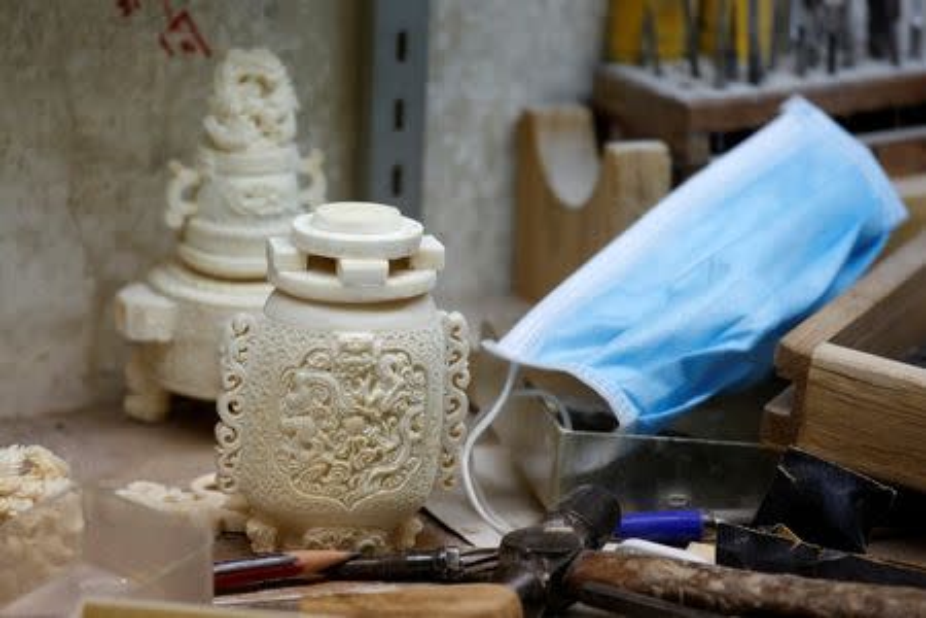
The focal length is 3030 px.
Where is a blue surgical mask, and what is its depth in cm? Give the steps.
Pixel: (710, 277)
Edges: (464, 454), (871, 161)
Apparent size = √((871 - 464)² + (454 - 161)²) = 501 px
Real size ≈ 19.4 cm
Distance from the camera = focal length · real size / apparent size = 3030 · 19.4 / 501 = 117.3 cm
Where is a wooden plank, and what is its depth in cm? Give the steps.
Pixel: (575, 194)
Edges: (517, 293), (614, 143)
Apparent size = √((614 - 517)² + (293 - 143)²) = 179 px
Real size ≈ 7.7 cm
Distance from the camera = focal length · real size / apparent size = 3030 · 7.7 / 179 = 130.3 cm
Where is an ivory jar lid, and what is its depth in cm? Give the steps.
Pixel: (354, 256)
Edges: (268, 256), (443, 254)
Apparent size = √((443 - 268)² + (256 - 254)²) = 175 px
Real size ≈ 6.1 cm
Distance from the camera = focal length · real size / apparent size = 3030 · 6.1 / 175 = 105.6 cm
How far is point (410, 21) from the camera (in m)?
1.253
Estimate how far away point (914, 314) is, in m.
1.179
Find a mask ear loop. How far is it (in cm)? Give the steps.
Pixel: (470, 454)
Edges: (480, 516), (513, 363)
Apparent size = √((513 - 480)² + (516 - 363)²) = 157 px
Real size ≈ 5.8 cm
Distance from the camera = focal length · real size / apparent size = 3030 · 5.8 / 157 = 111.9 cm
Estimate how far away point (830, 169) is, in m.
1.224
